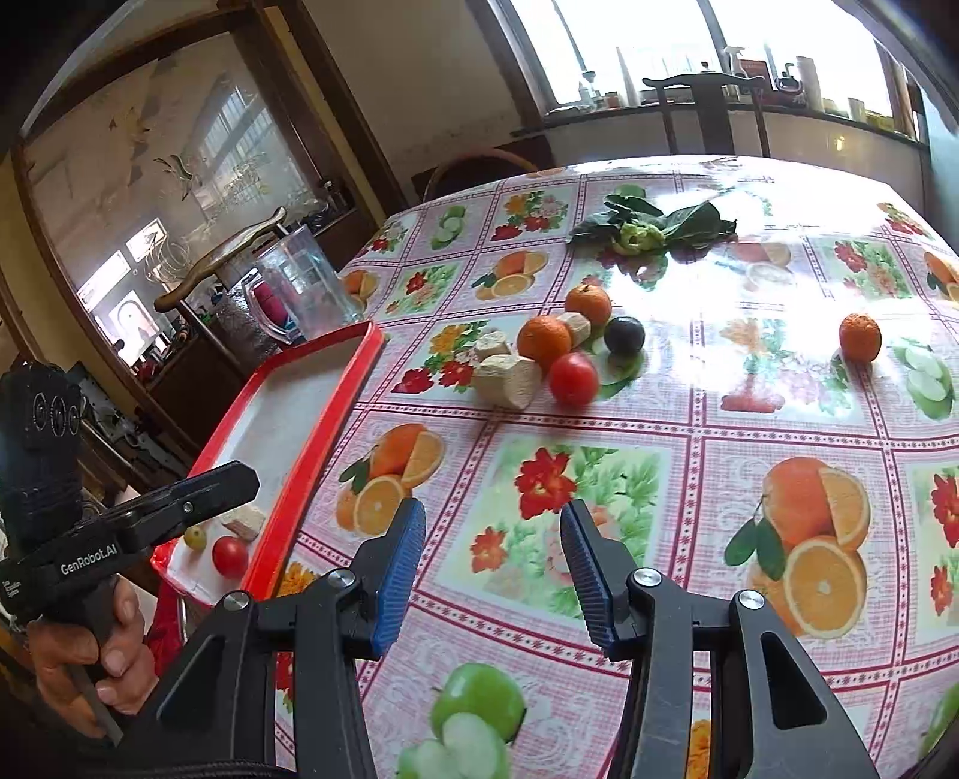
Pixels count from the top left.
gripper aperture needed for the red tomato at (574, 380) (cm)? 2.8 cm
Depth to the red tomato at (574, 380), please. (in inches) 8.0 in
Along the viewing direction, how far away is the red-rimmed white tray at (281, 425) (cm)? 34.0 cm
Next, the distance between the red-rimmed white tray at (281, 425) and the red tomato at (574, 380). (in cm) 29.9 cm
